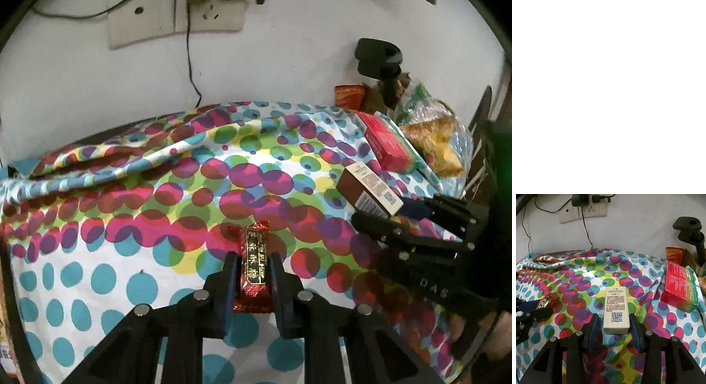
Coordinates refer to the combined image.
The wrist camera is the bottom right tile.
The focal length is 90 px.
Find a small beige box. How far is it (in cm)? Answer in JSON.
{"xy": [615, 303], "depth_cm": 10.9}
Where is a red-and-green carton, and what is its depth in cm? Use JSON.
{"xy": [679, 287], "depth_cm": 12.7}
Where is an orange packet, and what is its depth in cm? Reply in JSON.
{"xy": [674, 253], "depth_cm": 21.5}
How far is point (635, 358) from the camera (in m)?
0.09
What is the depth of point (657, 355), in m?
0.05
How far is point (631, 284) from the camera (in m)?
0.17
